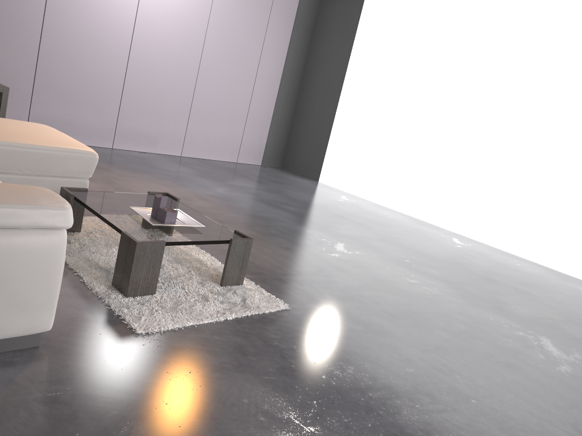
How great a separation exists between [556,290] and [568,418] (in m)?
2.59

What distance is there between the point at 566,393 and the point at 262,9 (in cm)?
619

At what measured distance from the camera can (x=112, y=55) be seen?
5895 mm

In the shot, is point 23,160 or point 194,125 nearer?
point 23,160

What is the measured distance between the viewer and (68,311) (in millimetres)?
2069

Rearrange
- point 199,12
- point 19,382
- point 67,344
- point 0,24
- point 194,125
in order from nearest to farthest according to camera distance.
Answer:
point 19,382
point 67,344
point 0,24
point 199,12
point 194,125

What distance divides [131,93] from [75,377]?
5038mm

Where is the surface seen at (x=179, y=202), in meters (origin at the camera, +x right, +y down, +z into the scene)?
(-0.70, 0.06, 3.19)

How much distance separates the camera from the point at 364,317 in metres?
2.79

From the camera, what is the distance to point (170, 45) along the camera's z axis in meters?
6.36

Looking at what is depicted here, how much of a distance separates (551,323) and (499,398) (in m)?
1.54

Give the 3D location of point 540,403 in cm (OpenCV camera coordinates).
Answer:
(113, 95, 227)

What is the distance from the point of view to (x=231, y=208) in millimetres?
4590

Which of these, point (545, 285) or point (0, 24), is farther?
point (0, 24)

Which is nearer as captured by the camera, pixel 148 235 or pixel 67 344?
pixel 67 344

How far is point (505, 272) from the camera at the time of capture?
4733 mm

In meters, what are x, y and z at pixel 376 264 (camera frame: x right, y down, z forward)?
(0.67, 0.55, 3.92)

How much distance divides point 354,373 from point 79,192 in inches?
71.7

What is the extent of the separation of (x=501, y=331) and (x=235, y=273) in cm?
169

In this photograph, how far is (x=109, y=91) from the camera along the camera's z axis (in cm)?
599

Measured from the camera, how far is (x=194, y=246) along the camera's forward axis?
3257mm

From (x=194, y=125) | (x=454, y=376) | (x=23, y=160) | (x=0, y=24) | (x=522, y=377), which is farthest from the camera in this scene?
(x=194, y=125)

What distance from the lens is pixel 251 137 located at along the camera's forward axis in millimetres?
7714
